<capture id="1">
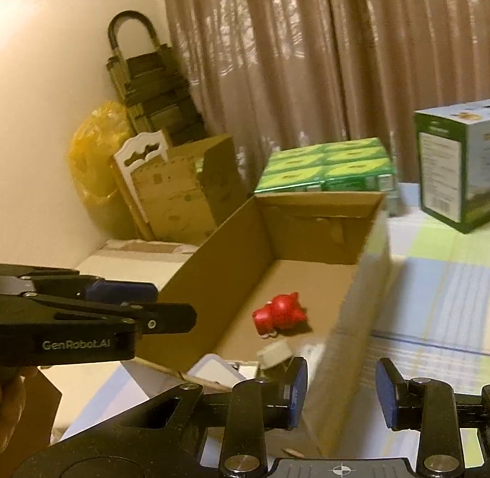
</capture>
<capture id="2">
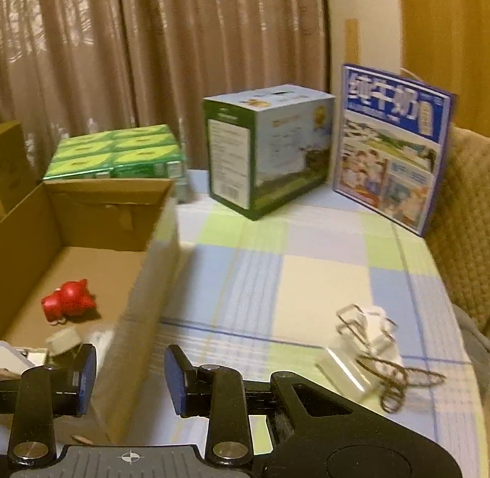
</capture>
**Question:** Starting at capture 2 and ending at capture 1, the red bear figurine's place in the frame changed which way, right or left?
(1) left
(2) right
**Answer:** (2)

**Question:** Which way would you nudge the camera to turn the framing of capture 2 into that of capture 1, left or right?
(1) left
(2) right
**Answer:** (1)

